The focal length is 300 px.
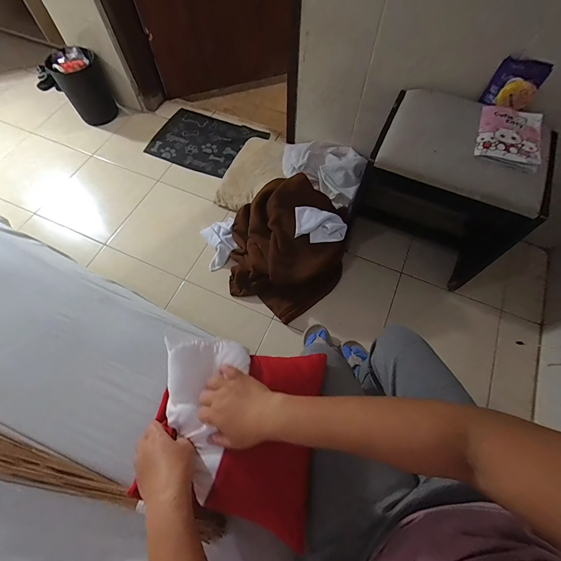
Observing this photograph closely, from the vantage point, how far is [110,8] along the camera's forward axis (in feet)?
4.05

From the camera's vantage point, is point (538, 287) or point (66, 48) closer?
point (538, 287)

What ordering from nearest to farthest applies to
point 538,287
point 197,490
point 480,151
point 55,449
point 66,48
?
point 197,490, point 55,449, point 480,151, point 538,287, point 66,48

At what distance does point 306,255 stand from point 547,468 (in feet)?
2.85

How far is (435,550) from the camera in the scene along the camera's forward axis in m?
0.34

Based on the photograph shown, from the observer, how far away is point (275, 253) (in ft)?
3.54

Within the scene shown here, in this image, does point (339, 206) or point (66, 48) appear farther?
point (66, 48)

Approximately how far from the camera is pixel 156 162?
146.1 cm

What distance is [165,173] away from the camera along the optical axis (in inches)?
56.47

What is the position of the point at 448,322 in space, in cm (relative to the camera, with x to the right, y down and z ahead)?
(65.1, 16.3, 117.6)

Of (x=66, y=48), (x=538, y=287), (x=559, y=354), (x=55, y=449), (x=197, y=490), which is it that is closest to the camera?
(x=197, y=490)

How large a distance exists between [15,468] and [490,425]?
63.6 cm

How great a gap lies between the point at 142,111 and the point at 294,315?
1380 mm

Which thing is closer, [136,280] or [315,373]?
[315,373]

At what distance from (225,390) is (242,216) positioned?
0.93 m

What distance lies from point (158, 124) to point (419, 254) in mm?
1438

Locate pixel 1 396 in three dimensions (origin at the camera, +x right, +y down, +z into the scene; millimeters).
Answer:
(-467, 195, 507)

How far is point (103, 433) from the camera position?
49.0 cm

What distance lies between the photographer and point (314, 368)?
53.9 cm

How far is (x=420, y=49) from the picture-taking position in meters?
1.02

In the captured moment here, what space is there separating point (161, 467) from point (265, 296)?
81.1cm

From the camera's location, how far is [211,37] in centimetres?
161.2

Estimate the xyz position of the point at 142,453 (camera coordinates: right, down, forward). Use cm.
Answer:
(-18.3, 22.9, 40.0)
